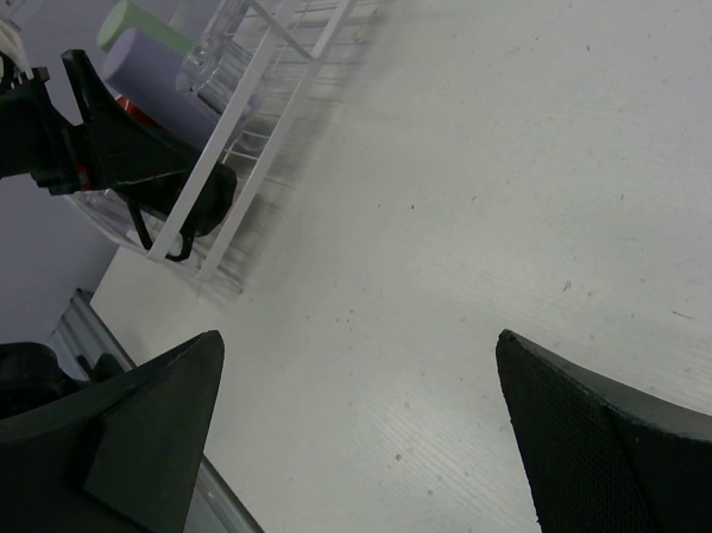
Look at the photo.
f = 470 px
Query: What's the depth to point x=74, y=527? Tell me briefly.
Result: Roughly 7.3 cm.
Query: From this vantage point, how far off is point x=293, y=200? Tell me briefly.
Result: 48.4 cm or so.
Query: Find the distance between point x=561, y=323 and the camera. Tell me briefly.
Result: Looks like 28.0 cm.
